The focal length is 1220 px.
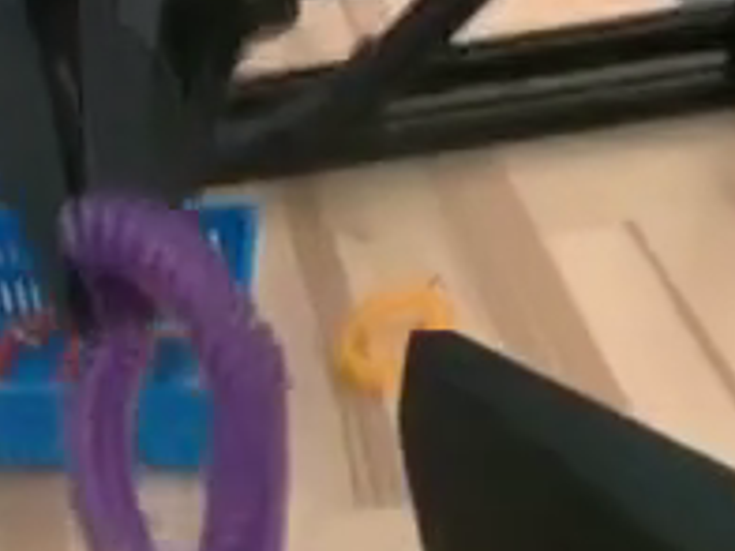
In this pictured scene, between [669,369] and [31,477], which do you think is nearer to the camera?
[31,477]

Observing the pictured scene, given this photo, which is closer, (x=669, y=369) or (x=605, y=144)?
(x=669, y=369)

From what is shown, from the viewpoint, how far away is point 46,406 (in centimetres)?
45.1

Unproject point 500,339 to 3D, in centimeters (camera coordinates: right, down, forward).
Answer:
(5.2, 2.6, 53.8)

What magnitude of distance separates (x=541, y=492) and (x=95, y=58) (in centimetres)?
10.4

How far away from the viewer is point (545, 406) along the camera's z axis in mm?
95

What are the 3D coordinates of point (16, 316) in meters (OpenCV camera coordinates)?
(-0.160, 0.020, 0.543)

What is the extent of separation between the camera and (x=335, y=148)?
63.3 cm

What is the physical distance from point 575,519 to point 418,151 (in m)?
0.563

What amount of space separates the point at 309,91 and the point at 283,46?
0.098 metres

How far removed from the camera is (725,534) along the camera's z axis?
76mm

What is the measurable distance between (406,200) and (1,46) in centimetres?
44.9

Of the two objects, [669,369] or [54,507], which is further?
[669,369]

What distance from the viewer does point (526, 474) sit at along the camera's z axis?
0.088m

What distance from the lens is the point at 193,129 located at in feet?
0.608

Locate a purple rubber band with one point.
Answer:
[174,410]

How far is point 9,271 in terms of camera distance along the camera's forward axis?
21.28 inches

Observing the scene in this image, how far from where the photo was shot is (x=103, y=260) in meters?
0.154
